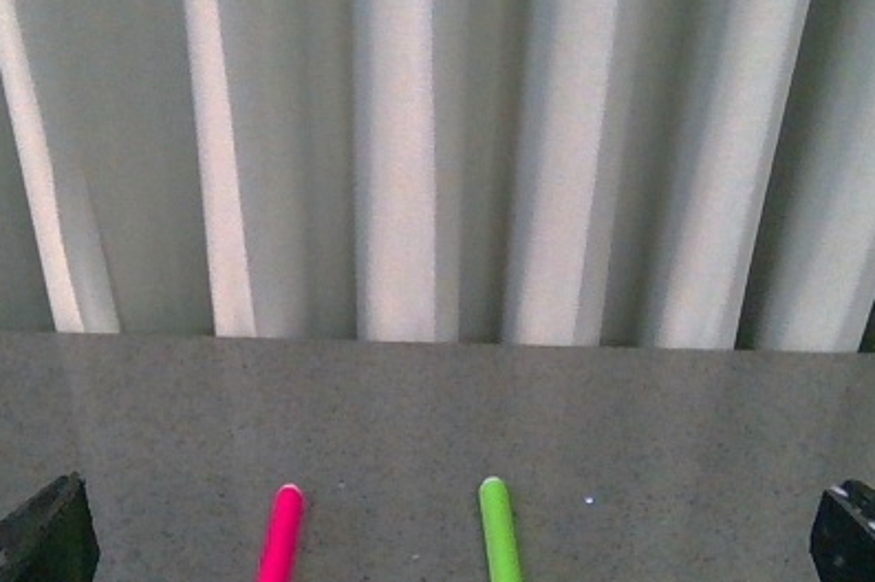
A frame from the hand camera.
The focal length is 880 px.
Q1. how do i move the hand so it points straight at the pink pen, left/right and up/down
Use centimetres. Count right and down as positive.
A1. (-5.5, +26.2)

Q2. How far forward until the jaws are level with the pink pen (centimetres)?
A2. 23.9

